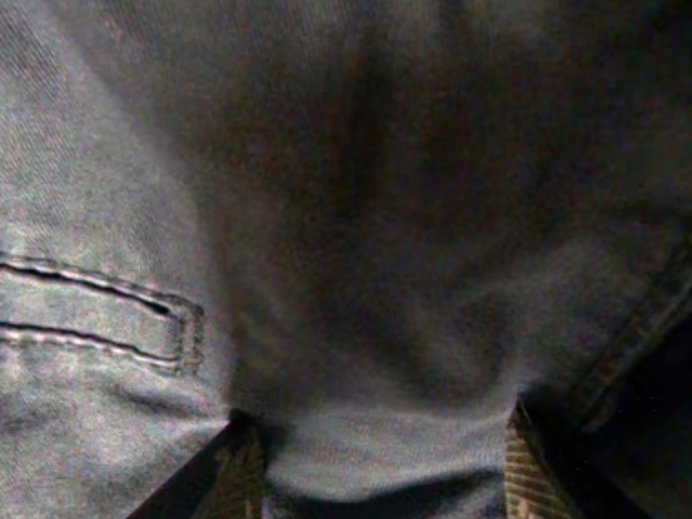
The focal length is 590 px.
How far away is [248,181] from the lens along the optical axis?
74 mm

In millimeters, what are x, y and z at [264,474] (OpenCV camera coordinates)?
(-14, 36, 102)

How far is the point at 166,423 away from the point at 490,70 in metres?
0.072

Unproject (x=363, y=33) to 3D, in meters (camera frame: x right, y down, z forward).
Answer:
(0.002, -0.024, 0.063)

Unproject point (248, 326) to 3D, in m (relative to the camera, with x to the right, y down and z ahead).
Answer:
(-0.014, 0.010, 0.086)

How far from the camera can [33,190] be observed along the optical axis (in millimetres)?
76

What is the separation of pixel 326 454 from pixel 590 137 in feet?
0.212

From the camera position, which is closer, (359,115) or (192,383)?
(359,115)

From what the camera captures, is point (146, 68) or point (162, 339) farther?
point (162, 339)

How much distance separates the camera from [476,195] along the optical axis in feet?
0.242

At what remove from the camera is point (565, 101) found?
0.220ft

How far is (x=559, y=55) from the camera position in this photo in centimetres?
6.4

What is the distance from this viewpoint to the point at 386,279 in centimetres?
8.0

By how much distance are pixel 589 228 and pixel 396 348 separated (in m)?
0.031

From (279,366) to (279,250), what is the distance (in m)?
0.020

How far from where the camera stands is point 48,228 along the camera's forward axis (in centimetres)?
7.9

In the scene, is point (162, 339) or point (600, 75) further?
point (162, 339)

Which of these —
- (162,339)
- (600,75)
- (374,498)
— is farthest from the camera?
(374,498)

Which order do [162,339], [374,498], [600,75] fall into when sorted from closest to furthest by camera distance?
[600,75] < [162,339] < [374,498]

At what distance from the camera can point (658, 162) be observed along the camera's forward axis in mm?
71

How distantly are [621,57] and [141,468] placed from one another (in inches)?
3.71

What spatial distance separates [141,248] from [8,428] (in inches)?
1.59

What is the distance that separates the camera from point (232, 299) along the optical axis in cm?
8.4
